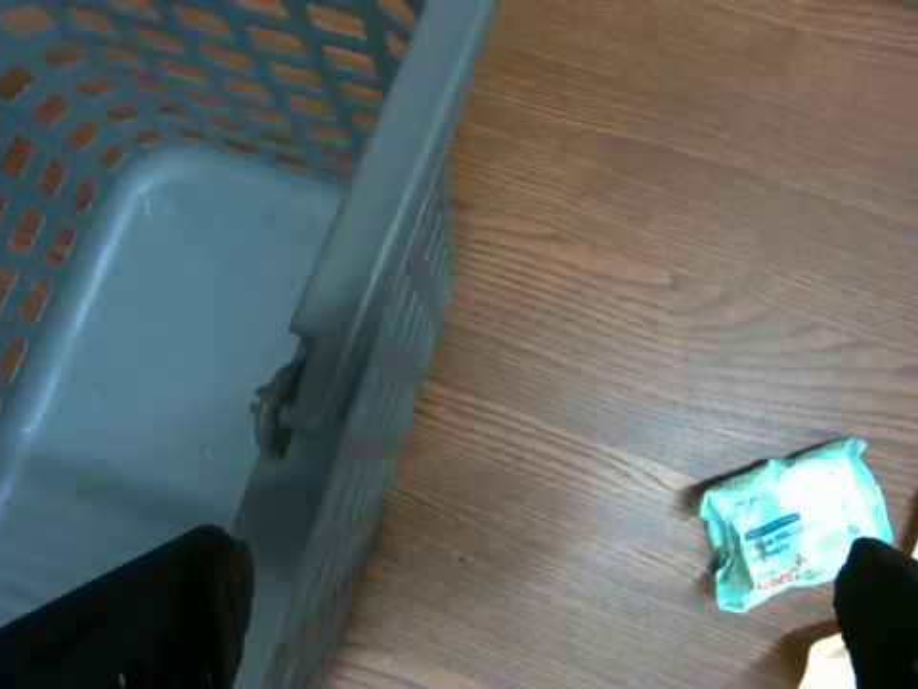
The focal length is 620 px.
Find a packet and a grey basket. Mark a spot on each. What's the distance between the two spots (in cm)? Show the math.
Packet: pixel (788, 513), depth ≈ 36.6 cm
Grey basket: pixel (176, 255), depth ≈ 39.6 cm
Difference across the image ≈ 41.1 cm
Depth difference = 39.6 − 36.6 = 3.0 cm
Total distance = √(difference across the image² + depth difference²) = √(41.1² + 3.0²) = 41.2 cm
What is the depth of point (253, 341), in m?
0.387
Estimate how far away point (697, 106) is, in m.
0.438
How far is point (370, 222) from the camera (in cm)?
16.1
